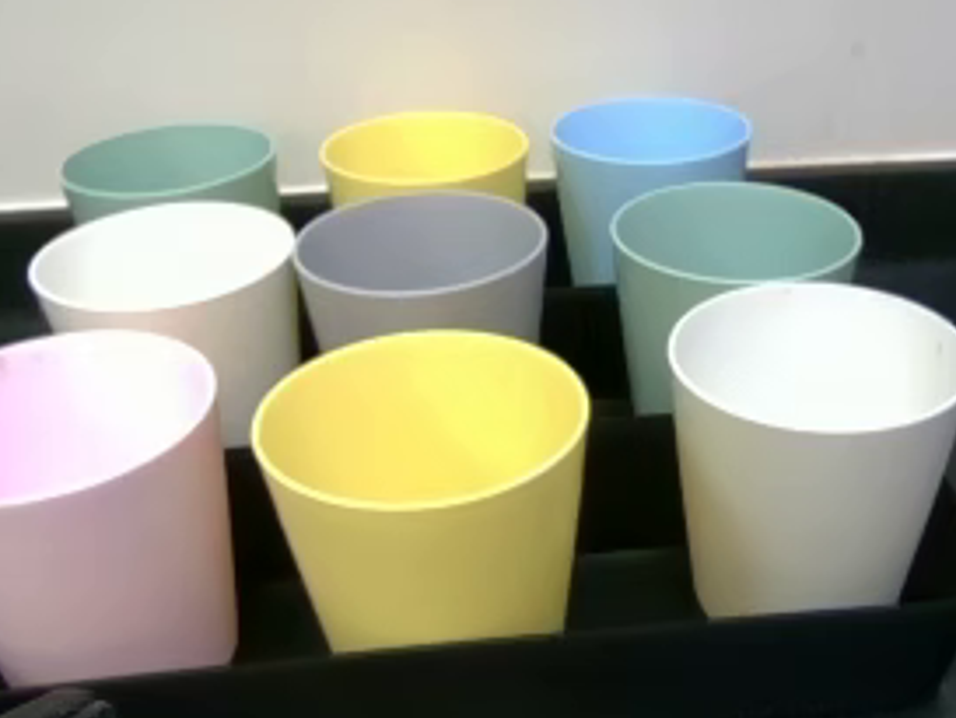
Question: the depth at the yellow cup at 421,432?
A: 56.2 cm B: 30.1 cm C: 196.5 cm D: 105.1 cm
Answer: B

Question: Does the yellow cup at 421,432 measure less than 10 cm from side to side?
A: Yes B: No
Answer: A

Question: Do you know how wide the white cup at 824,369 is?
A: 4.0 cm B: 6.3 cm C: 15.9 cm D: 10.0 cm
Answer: B

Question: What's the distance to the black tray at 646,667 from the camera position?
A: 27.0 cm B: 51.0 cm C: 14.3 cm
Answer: A

